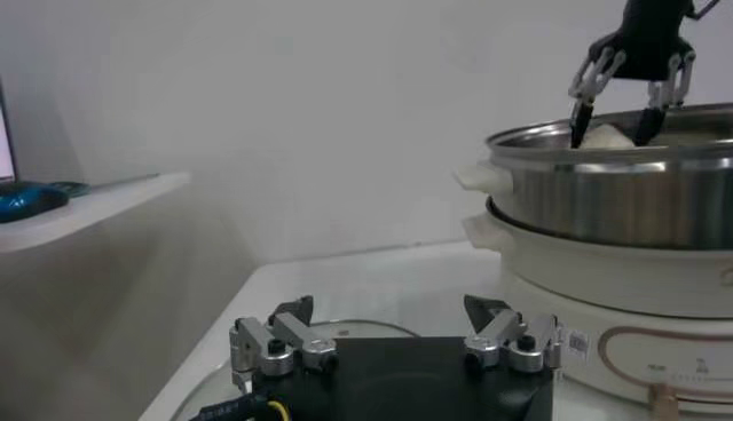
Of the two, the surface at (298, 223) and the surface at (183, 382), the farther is the surface at (298, 223).
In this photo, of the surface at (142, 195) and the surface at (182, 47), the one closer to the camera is the surface at (142, 195).
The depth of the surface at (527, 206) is 32.6 cm.
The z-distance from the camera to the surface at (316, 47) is 64.3 cm.
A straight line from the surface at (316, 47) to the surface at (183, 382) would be 53.9 cm long.
